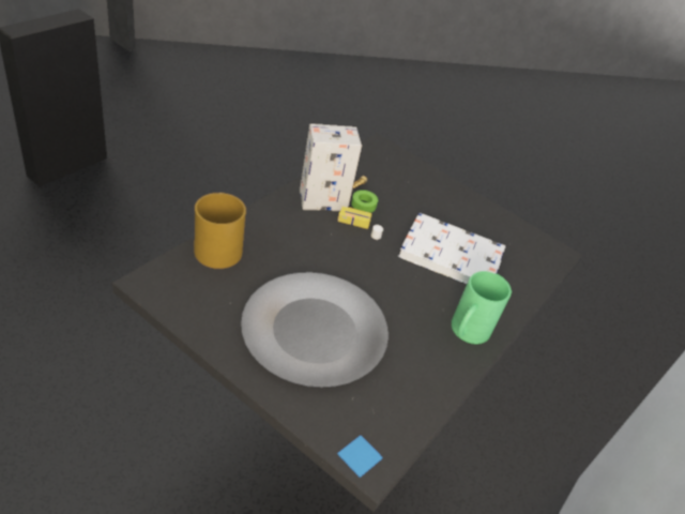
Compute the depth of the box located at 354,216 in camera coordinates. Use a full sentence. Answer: Relative to the camera, the box located at 354,216 sits at a depth of 137 cm.
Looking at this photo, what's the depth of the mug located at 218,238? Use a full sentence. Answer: The estimated depth of the mug located at 218,238 from the camera is 117 cm.
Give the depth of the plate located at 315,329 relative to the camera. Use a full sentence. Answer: The plate located at 315,329 lies at roughly 115 cm from the camera.
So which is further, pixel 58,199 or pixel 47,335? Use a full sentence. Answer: Measured from the camera, the farther of pixel 58,199 and pixel 47,335 is pixel 58,199.
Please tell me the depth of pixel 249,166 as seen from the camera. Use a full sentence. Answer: Pixel 249,166 is at a depth of 256 cm.
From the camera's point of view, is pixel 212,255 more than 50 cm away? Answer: Yes
